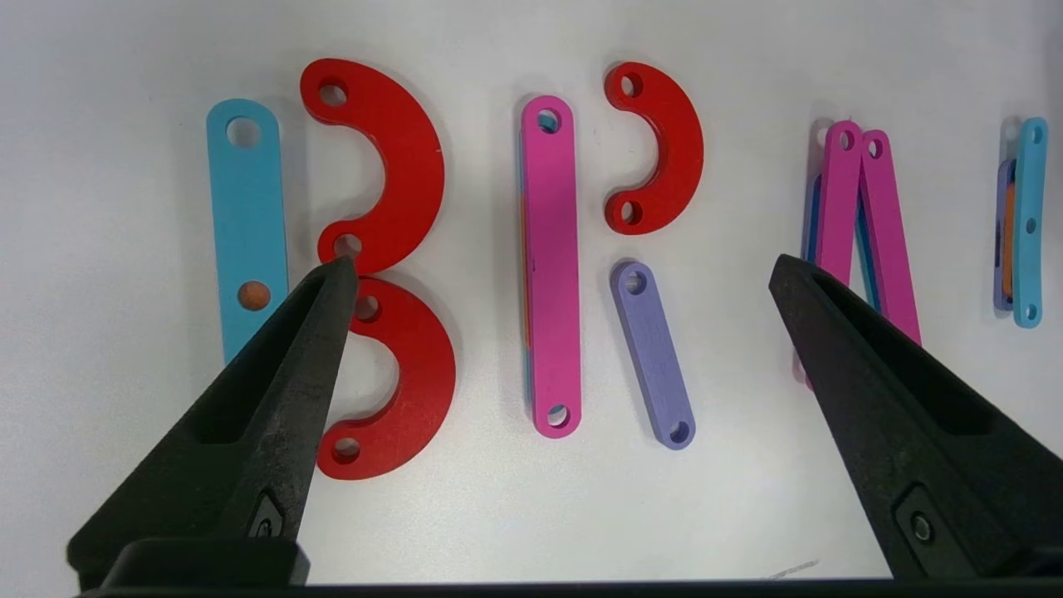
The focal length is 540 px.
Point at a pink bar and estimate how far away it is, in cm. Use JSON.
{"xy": [550, 265], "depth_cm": 20.6}
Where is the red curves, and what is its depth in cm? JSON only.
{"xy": [412, 334], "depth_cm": 19.1}
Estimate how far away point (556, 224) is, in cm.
20.5
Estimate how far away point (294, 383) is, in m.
0.084
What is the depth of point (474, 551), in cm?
21.5
